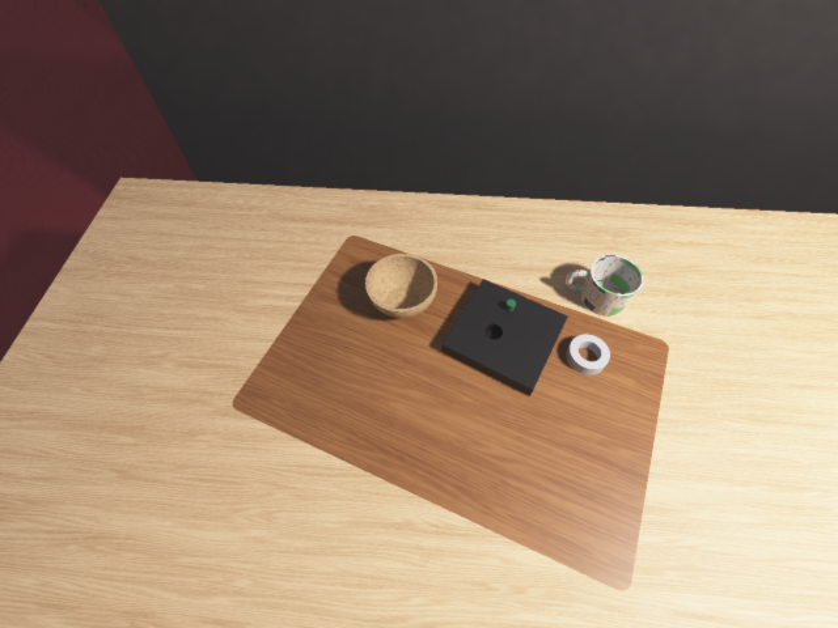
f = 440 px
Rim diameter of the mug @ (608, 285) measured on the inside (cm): 6.8 cm
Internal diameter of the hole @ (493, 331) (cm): 2.6 cm
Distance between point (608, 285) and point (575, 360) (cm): 15.7 cm
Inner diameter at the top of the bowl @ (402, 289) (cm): 9.5 cm
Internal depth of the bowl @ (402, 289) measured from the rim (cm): 4.6 cm
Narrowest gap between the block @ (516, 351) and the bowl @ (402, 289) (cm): 4.5 cm
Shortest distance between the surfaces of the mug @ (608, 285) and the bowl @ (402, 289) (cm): 19.6 cm
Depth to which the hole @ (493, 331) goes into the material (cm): 1.7 cm
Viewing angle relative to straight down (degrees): 32°
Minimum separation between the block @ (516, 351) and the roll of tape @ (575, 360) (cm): 1.9 cm
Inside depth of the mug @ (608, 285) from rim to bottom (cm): 5.3 cm
